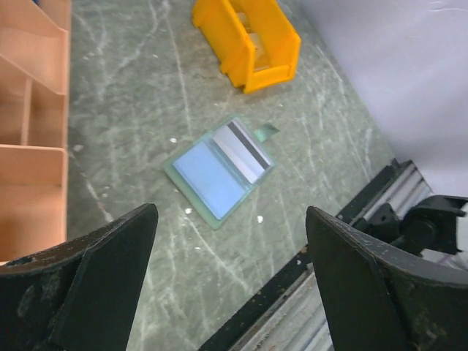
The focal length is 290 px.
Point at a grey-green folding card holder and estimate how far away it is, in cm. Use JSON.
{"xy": [216, 172], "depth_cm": 38.2}
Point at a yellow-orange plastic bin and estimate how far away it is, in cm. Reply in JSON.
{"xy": [270, 51], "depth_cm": 50.1}
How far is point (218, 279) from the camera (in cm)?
34.3
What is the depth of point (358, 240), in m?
0.101
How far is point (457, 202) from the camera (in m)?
0.396
